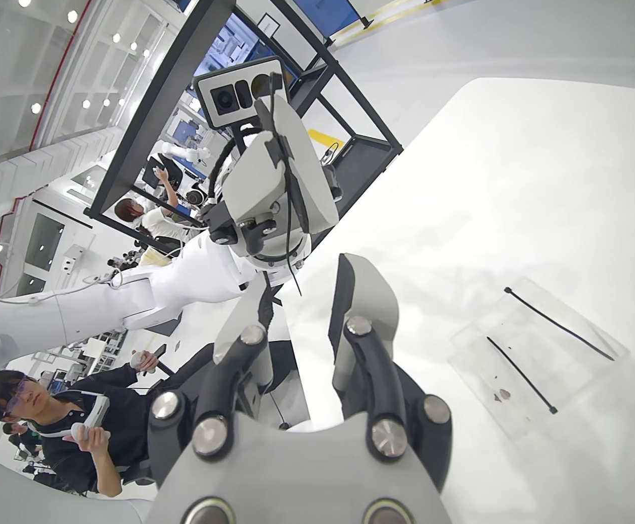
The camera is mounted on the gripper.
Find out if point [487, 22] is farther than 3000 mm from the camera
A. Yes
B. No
B
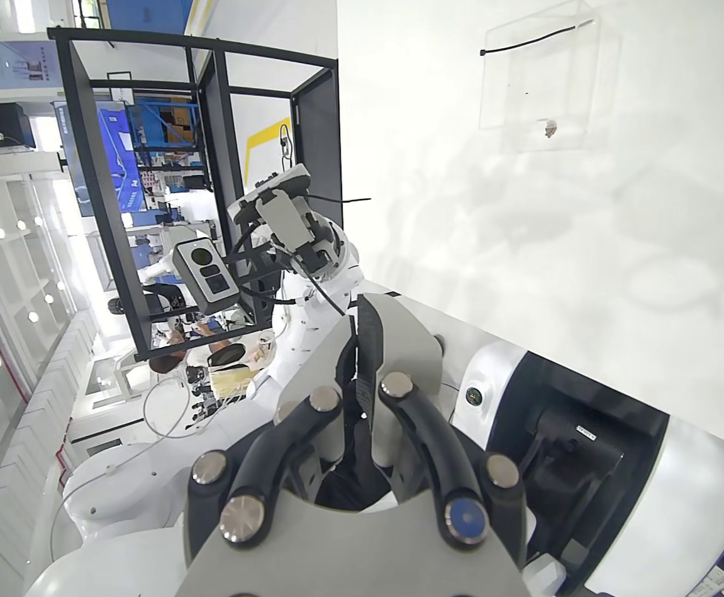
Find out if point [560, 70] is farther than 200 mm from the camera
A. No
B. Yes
B
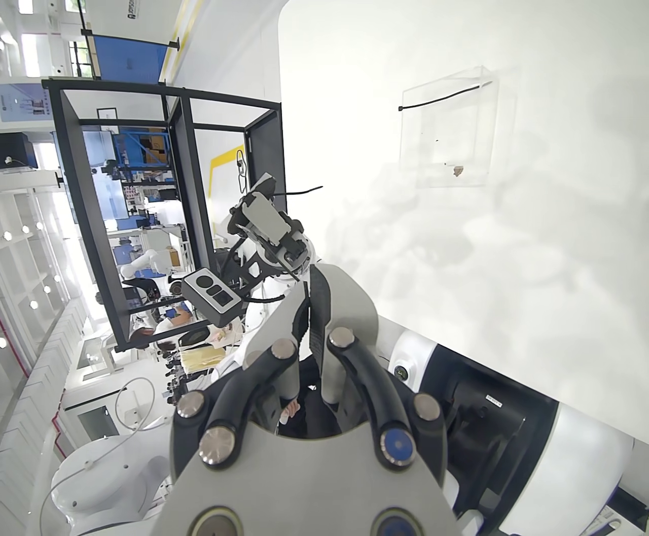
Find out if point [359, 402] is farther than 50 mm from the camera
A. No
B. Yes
B
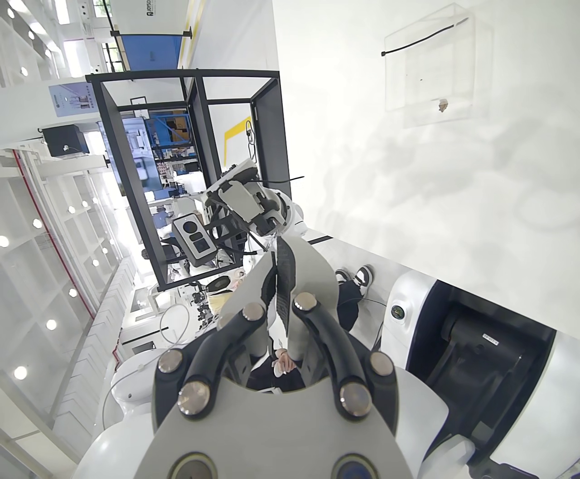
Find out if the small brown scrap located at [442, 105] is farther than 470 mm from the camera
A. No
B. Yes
A
